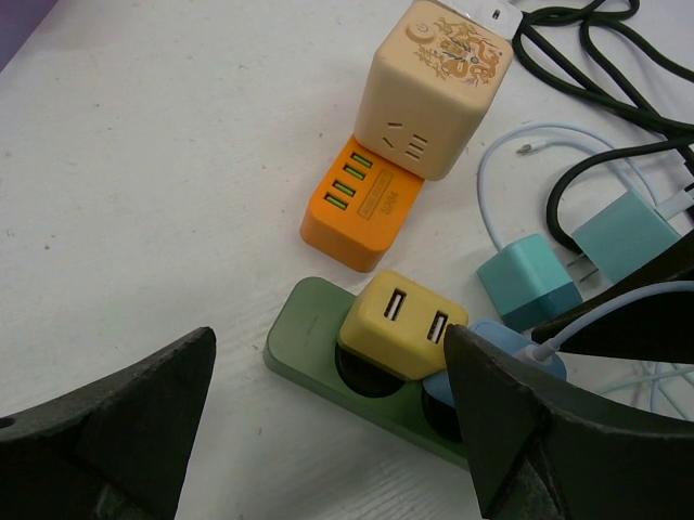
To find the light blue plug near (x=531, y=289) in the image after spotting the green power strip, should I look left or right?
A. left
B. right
B
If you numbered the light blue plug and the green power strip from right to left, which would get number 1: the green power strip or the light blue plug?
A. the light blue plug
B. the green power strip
A
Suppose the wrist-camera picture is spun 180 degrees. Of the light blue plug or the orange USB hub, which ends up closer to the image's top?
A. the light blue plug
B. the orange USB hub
A
